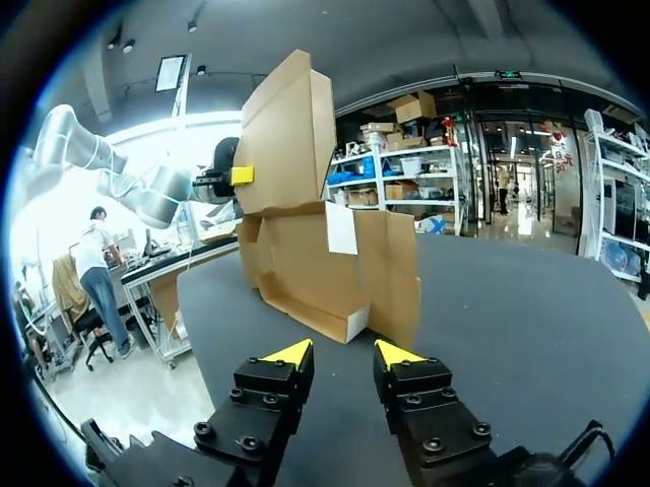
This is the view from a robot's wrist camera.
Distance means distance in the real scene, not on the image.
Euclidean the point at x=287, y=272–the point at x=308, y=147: 21.0 cm
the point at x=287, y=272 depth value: 33.3 cm
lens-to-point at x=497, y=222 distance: 394.9 cm
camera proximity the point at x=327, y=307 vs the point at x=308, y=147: the point at x=308, y=147
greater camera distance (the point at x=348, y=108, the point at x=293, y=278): the point at x=348, y=108
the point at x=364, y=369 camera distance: 18.6 cm
